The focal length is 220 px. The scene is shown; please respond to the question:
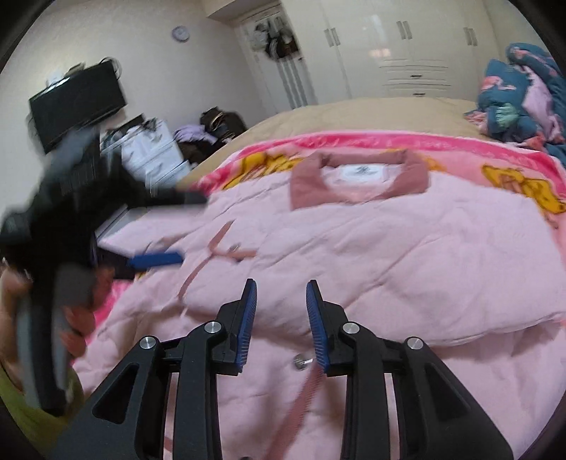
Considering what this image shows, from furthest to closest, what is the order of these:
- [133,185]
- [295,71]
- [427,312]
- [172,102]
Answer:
[295,71]
[172,102]
[427,312]
[133,185]

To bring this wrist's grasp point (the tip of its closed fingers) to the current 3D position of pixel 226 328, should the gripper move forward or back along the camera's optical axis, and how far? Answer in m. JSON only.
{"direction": "back", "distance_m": 0.050}

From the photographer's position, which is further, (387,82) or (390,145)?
(387,82)

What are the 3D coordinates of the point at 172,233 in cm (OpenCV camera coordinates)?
(-18.5, 0.3, 33.4)

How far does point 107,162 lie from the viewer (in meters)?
0.072

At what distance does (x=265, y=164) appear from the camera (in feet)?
1.814

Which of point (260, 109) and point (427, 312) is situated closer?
point (427, 312)

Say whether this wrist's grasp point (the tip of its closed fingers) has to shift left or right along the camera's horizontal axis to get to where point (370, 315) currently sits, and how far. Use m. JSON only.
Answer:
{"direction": "right", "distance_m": 0.062}

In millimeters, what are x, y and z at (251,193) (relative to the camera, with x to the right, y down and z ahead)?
(-53, -68, 376)

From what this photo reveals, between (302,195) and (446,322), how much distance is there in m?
0.257

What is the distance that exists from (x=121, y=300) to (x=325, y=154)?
446 mm

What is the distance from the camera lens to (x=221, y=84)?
2199mm

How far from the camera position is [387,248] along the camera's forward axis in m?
0.166

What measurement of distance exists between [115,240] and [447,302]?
61.8 cm

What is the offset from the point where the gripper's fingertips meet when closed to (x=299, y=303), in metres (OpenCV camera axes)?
(0.013, 0.019, 0.034)

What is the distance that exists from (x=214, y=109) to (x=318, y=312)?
2.459 meters

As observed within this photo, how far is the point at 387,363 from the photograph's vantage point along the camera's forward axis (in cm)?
6.1

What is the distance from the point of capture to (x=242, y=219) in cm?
28.8

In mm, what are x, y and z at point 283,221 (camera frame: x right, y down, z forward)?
(3, -12, 245)

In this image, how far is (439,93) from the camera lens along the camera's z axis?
148.3 centimetres

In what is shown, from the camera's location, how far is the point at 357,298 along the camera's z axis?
0.148 meters

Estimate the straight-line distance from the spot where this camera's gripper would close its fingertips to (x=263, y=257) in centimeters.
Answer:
8.1

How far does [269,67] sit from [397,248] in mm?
3417

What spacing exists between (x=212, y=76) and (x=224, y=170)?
238.2 cm

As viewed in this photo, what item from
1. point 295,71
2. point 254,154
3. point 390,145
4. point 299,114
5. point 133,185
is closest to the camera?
point 133,185

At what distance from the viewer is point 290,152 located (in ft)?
1.825

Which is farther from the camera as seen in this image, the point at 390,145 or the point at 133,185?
the point at 390,145
